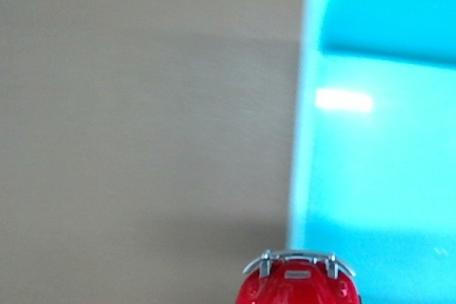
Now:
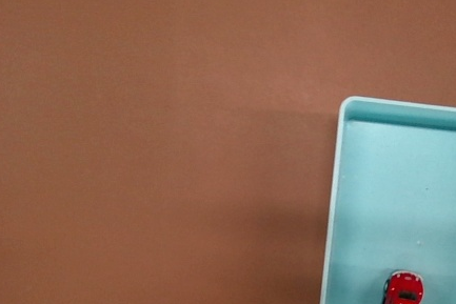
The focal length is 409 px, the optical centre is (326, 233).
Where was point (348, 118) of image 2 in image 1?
[321, 45]
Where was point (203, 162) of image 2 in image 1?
[80, 122]
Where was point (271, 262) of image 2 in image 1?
[200, 287]
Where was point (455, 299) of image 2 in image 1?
out of view
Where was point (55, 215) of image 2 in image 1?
out of view
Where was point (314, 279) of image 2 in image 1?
out of view
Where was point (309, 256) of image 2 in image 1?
hidden
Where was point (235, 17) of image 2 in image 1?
out of view
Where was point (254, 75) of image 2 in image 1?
out of view
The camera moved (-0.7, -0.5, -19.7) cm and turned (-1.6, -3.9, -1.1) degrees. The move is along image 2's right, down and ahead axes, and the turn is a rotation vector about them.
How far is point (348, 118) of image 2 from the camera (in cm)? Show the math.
In image 1: (321, 45)
Lens distortion: small
Without the rotation = (321, 45) rotated by (1.6, 3.9, 1.1) degrees = (353, 31)
Parallax in y = 31 - 118 = -87 px
Pixels from centre = 31 - 233 = -202 px
Depth = (focal length * move down - pixels from centre * move ahead) / parallax = (409 * (-0.5) - (-202) * (-19.7)) / (-87) = (-204.5 - 3979.4) / (-87) = -4183.9 / (-87) = 48.1 cm
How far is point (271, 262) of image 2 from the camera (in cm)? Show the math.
In image 1: (200, 287)
Lens distortion: small
Without the rotation = (200, 287) rotated by (1.6, 3.9, 1.1) degrees = (229, 272)
Parallax in x = 229 - 271 = -42 px
Pixels from centre = 229 - 326 = -97 px
Depth = (focal length * move right - pixels from centre * move ahead) / parallax = (409 * (-0.7) - (-97) * (-19.7)) / (-42) = (-286.3 - 1910.9) / (-42) = -2197.2 / (-42) = 52.3 cm
